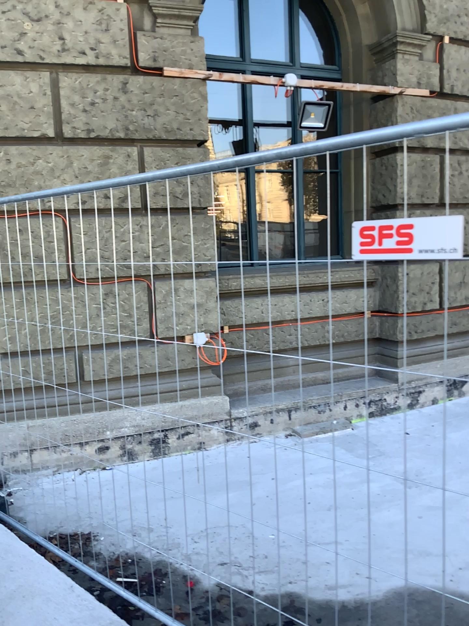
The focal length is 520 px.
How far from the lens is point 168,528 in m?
3.12

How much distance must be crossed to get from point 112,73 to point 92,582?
3.30 m

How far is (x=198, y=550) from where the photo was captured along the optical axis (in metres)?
2.92

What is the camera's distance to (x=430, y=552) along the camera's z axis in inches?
108

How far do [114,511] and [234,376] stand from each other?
1.65 meters

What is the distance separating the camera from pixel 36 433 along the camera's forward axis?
12.5ft

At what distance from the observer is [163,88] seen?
152 inches

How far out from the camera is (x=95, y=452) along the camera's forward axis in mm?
3926

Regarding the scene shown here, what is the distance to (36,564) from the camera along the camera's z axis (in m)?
2.43

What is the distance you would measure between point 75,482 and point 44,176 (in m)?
2.16

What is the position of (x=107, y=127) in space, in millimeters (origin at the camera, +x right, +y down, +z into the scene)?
(-930, -1319, 3809)

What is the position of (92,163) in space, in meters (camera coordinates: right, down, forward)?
(-1.04, -1.05, 3.80)

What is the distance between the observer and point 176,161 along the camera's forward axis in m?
3.96

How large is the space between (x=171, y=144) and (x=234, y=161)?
2.52 metres

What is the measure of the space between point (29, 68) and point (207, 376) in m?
2.64

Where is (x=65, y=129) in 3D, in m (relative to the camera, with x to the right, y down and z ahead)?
(-1.21, -1.28, 3.74)

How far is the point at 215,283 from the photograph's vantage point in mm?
2576
